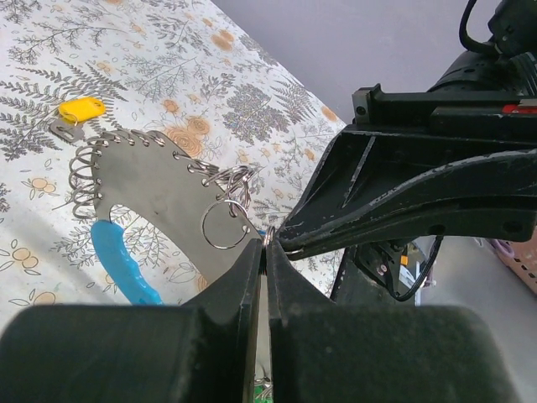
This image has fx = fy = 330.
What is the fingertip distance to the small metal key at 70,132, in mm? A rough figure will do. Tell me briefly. Around 238 mm, I'd say.
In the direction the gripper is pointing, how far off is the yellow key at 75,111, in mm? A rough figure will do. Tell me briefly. Close to 175 mm.
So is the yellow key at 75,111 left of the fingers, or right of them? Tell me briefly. Left for the yellow key at 75,111.
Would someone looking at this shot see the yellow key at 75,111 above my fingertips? Yes.
